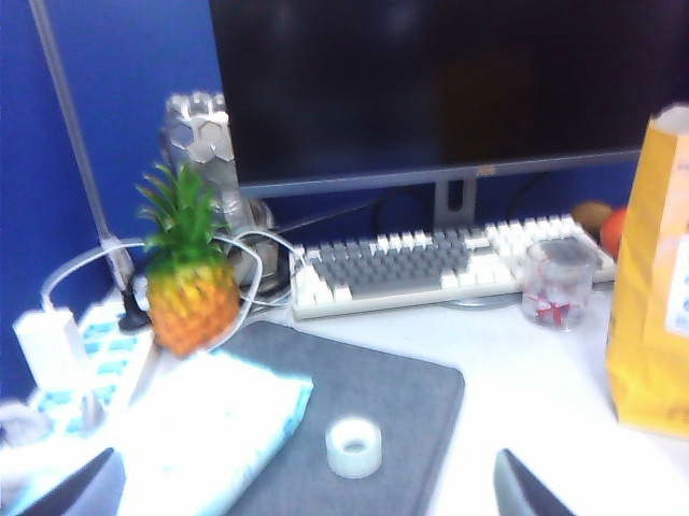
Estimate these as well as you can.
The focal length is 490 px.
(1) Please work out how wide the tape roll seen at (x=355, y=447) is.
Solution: about 4.4 cm
